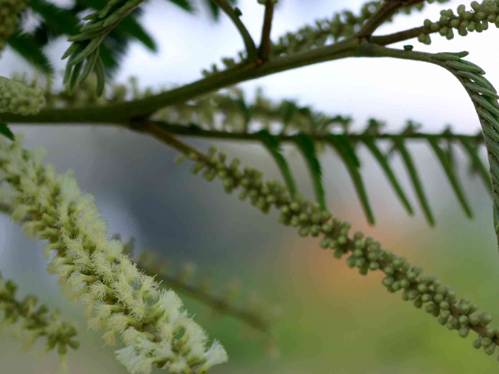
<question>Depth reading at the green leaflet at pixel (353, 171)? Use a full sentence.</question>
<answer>In camera coordinates, the green leaflet at pixel (353, 171) has a depth of 284 millimetres.</answer>
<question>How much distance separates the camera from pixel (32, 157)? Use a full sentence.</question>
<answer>The depth of pixel (32, 157) is 241 millimetres.</answer>
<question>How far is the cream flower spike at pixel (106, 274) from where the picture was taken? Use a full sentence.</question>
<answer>The image puts the cream flower spike at pixel (106, 274) at a depth of 202 millimetres.</answer>
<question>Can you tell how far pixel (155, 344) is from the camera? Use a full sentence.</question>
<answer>The z-distance from the camera to pixel (155, 344) is 191 millimetres.</answer>
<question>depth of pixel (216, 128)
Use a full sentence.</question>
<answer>The camera is separated from pixel (216, 128) by 295 millimetres.</answer>
